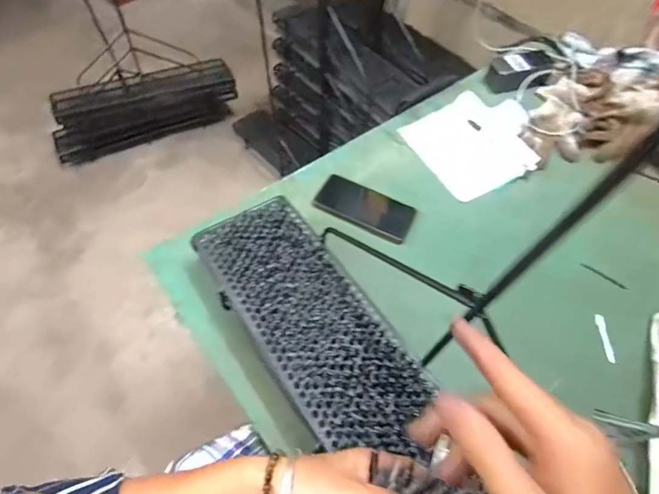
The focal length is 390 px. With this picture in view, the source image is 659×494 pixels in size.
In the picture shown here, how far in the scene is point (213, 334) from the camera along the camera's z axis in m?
0.52

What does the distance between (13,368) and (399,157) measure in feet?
3.93

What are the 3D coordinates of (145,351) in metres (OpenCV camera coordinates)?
(-0.526, 0.300, 1.129)

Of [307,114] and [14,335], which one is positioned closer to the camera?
[14,335]

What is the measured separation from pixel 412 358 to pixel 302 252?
0.628ft

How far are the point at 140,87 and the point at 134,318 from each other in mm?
894

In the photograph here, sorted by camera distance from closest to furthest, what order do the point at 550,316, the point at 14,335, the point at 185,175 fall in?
the point at 550,316
the point at 14,335
the point at 185,175

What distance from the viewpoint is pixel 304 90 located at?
4.739 feet

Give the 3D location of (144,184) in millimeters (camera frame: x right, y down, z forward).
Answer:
(-659, -223, 1402)

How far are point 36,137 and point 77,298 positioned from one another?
743 millimetres

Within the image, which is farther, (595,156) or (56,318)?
(56,318)

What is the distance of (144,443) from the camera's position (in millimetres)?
1026

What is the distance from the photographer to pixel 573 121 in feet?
2.62

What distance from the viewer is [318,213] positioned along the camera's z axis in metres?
0.65

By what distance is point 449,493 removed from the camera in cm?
27.8

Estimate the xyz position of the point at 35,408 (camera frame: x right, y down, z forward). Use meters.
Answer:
(-0.785, 0.432, 1.052)

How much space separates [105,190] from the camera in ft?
5.12

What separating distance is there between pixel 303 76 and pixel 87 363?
1.16m

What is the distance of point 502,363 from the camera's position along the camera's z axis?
21.3 centimetres

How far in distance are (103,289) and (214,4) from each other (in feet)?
6.23

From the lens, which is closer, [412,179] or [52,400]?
[412,179]

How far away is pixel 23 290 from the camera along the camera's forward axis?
4.000 ft

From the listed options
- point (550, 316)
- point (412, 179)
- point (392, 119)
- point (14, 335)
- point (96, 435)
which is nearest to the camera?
point (550, 316)
